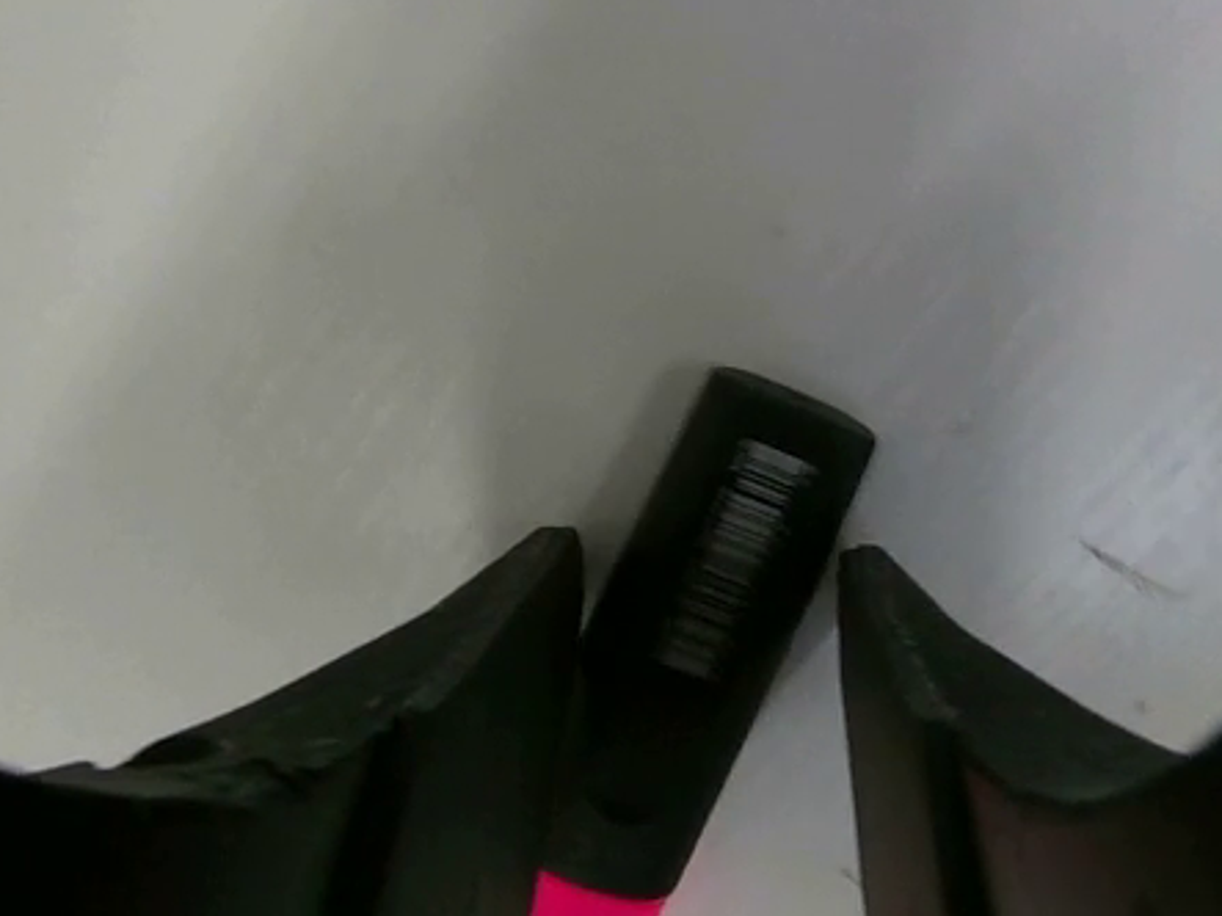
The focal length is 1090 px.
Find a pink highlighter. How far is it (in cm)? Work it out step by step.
Position in the image: (726, 555)
Edge pixels: (583, 687), (732, 757)
Apparent span = sqrt((732 - 583)^2 + (757 - 687)^2) = 165 px
Physical span ≈ 2.3 cm
Depth = focal length * physical span / apparent span = 1090 * 2.3 / 165 = 15.2 cm
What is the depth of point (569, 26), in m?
0.129
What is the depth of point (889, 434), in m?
0.146
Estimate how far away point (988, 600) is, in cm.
15.3
